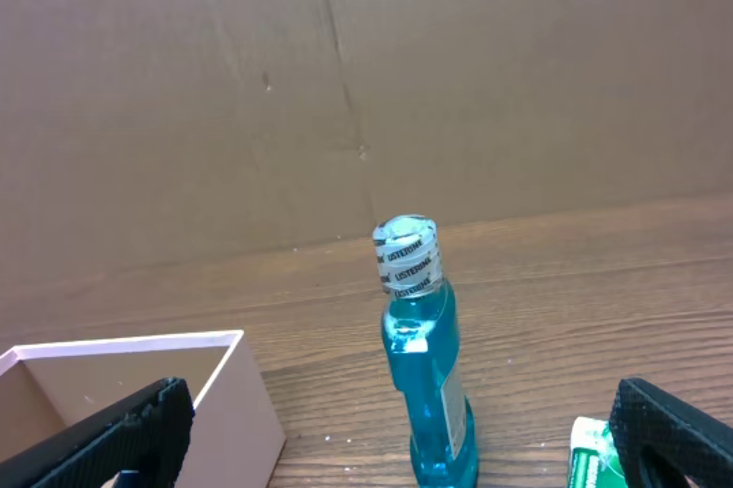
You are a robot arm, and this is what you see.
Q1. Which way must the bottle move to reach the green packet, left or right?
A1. Right

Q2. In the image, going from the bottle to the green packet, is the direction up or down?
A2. Down

